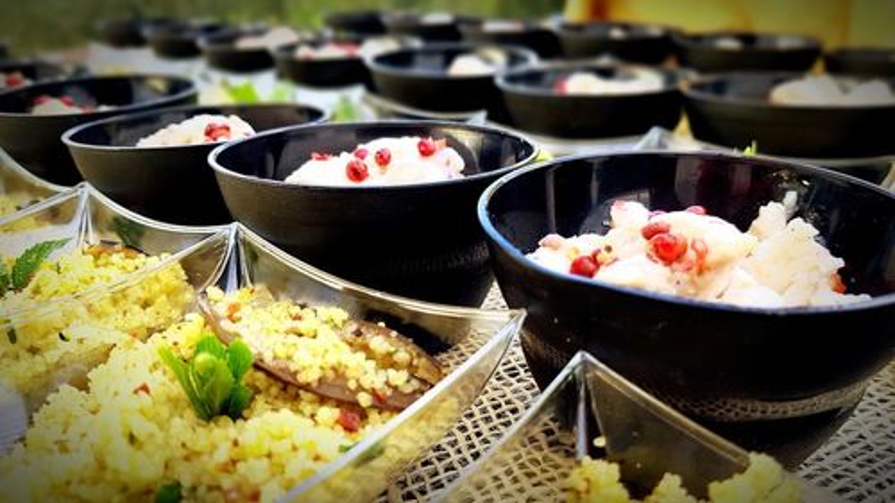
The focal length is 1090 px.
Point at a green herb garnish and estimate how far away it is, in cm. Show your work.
Location: (213, 376)
Endpoints: (161, 348), (247, 405)
Size in the image = √((247 - 161)² + (405 - 348)²) = 103 px
Actual size ≈ 2.1 cm
Distance from the camera = focal length × actual size / size in the image = 1090 × 2.1 / 103 = 22.2 cm
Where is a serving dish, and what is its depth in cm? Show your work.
Location: (622, 437)
Endpoints: (435, 498), (833, 494)
Size in the image = √((833 - 435)² + (498 - 494)²) = 398 px
Actual size ≈ 7.3 cm
Distance from the camera = focal length × actual size / size in the image = 1090 × 7.3 / 398 = 20.0 cm
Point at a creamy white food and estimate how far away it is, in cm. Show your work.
Location: (707, 258)
Endpoints: (539, 244), (869, 298)
Size in the image = √((869 - 539)² + (298 - 244)²) = 334 px
Actual size ≈ 7.0 cm
Distance from the camera = focal length × actual size / size in the image = 1090 × 7.0 / 334 = 22.8 cm
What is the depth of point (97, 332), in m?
0.24
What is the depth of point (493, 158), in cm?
29.5
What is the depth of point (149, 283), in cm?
25.5
